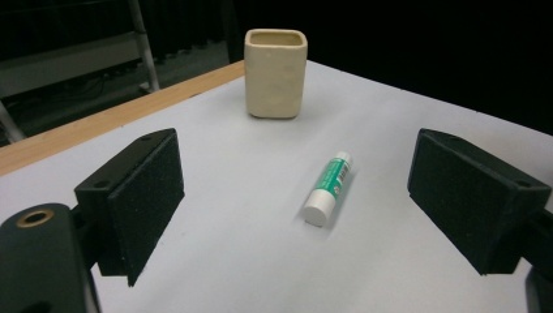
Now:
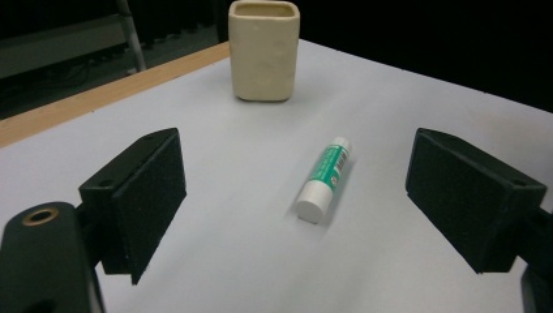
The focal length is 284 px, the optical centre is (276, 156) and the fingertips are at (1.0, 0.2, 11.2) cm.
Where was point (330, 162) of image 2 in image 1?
[333, 173]
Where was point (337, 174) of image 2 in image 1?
[339, 184]
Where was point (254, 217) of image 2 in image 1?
[266, 221]
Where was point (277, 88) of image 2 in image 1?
[286, 106]
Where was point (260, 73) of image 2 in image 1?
[271, 94]
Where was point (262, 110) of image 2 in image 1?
[273, 126]
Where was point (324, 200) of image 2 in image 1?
[328, 206]
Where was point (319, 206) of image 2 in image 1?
[324, 211]
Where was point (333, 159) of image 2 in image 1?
[336, 171]
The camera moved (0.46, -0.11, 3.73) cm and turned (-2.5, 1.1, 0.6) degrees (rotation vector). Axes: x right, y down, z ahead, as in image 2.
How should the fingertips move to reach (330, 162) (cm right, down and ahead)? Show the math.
Match in image 1: (333, 173)
Lens distortion: small
Corrected for the turn = (333, 173) rotated by (2.5, -1.1, -0.6) degrees = (327, 160)
Shift in x = 327 − 330 = -3 px, too small to triangulate
Depth by eye ≈ 25.9 cm
Right of the camera = (x − centre x) × depth ÷ focal length = (330 − 276) × 25.9 ÷ 284 = 4.9 cm
Down from the camera = (y − centre y) × depth ÷ focal length = (162 − 156) × 25.9 ÷ 284 = 0.5 cm
Offset = (right, down, depth) − fingertips = (4.9, 0.5, 25.9) − (1.0, 0.2, 11.2) = (3.9, 0.3, 14.7) cm
Would the fingertips close on that exact spot? no
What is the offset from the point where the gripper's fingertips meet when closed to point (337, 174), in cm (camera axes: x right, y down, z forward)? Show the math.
Match in image 1: (339, 184)
Lens distortion: small
Corrected for the turn = (339, 184) rotated by (2.5, -1.1, -0.6) degrees = (333, 171)
Shift in x = 333 − 337 = -4 px, too small to triangulate
Depth by eye ≈ 25.3 cm
Right of the camera = (x − centre x) × depth ÷ focal length = (337 − 276) × 25.3 ÷ 284 = 5.4 cm
Down from the camera = (y − centre y) × depth ÷ focal length = (174 − 156) × 25.3 ÷ 284 = 1.6 cm
Offset = (right, down, depth) − fingertips = (5.4, 1.6, 25.3) − (1.0, 0.2, 11.2) = (4.4, 1.4, 14.1) cm
Would the fingertips close on that exact spot? no
